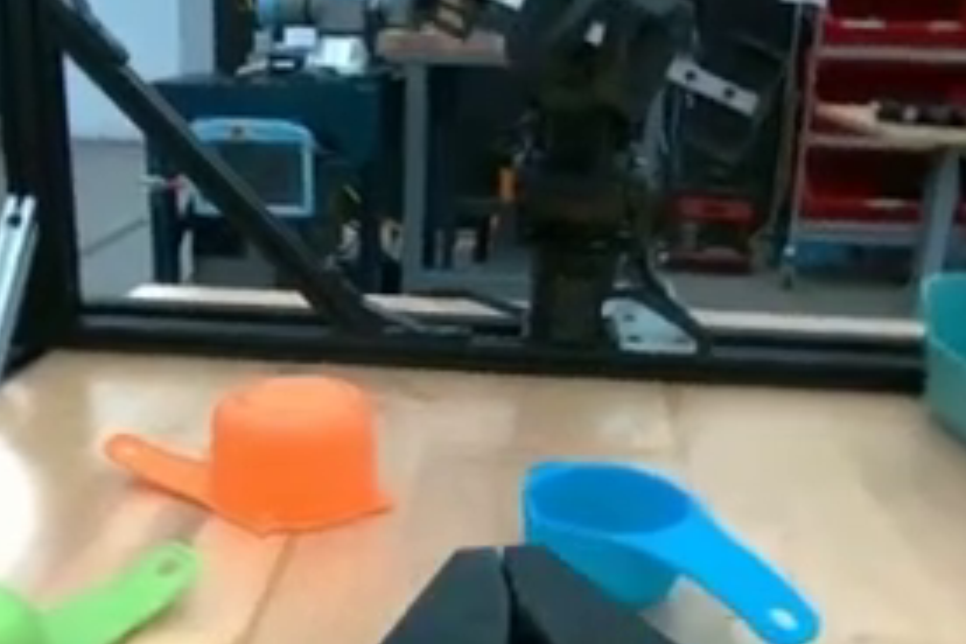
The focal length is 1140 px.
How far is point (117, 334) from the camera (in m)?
0.77
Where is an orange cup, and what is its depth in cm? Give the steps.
Pixel: (288, 477)
Edge pixels: (232, 393), (259, 535)
Span in the image = √((259 − 232)² + (535 − 393)²) = 145 px
True span ≈ 6.9 cm
Depth = focal length × true span ÷ span in the image = 1140 × 6.9 ÷ 145 = 54.2 cm
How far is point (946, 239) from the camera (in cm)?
326.5
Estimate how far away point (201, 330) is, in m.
0.77
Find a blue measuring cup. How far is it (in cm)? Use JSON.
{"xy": [614, 516], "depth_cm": 47.1}
